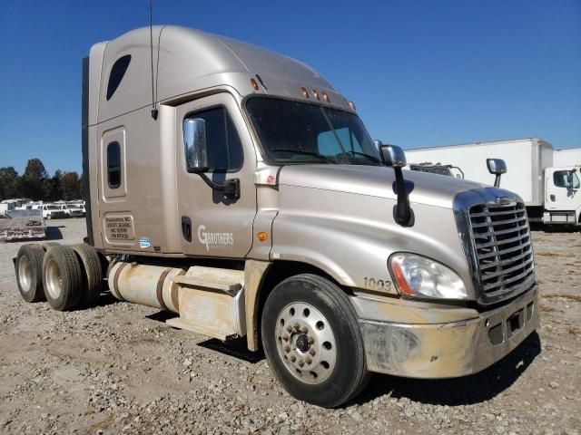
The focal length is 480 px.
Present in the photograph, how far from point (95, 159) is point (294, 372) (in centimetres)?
427

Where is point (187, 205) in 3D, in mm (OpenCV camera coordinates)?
(-1074, -128, 4980)

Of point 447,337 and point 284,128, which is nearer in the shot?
point 447,337

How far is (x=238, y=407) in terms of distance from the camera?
388 cm

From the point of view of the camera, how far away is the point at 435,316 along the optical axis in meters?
3.27

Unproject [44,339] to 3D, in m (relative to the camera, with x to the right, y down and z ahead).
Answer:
(-3.02, 1.50, 5.88)

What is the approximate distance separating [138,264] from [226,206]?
8.31 feet

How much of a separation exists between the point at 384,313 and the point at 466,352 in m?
0.61

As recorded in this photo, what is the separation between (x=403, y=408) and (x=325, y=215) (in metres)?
1.65

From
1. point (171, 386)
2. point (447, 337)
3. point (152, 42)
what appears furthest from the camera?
point (152, 42)

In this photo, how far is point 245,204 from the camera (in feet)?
14.4

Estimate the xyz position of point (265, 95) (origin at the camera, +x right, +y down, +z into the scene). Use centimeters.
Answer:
(-24, -118, 461)

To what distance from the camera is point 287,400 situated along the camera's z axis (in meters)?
3.98

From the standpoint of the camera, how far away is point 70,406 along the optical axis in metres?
3.93

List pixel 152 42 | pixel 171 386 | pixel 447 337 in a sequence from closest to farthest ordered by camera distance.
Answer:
pixel 447 337, pixel 171 386, pixel 152 42

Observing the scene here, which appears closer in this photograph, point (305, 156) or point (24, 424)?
point (24, 424)

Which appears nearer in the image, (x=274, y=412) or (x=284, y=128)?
(x=274, y=412)

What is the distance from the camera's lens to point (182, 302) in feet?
16.6

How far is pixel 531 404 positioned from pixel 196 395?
2747 millimetres

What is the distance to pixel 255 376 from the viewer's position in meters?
4.48

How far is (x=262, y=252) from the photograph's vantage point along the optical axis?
163 inches

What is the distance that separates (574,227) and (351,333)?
19.2 meters

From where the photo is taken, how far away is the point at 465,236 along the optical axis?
335cm
